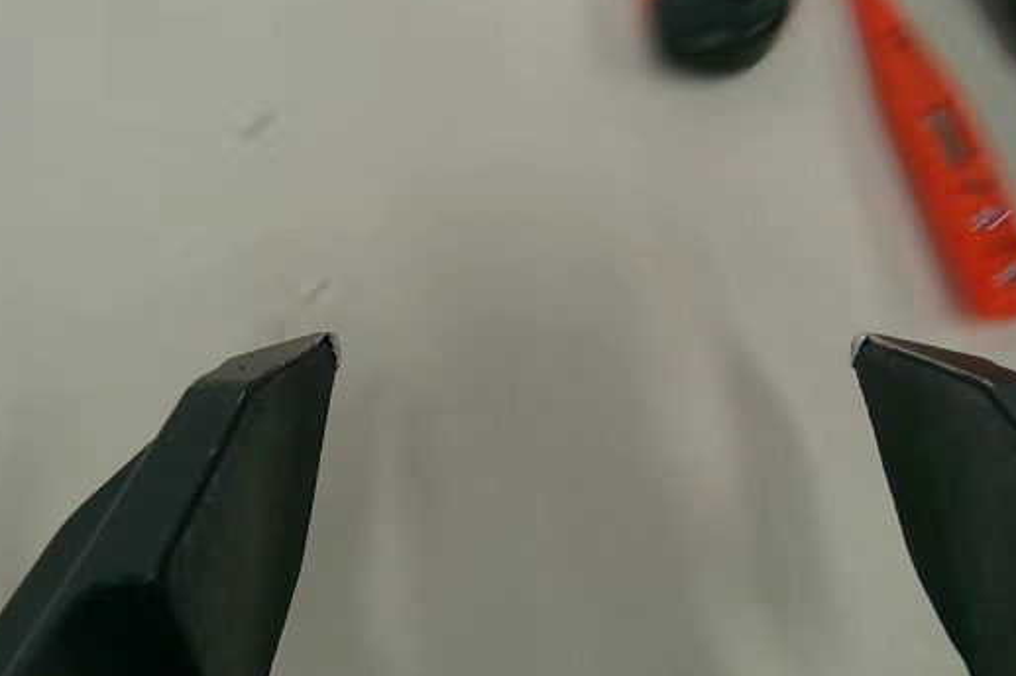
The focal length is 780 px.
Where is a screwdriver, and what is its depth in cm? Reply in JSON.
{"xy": [1001, 280], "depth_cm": 15.8}
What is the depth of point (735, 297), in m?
0.163
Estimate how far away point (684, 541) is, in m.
0.143
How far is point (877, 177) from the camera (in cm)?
17.6
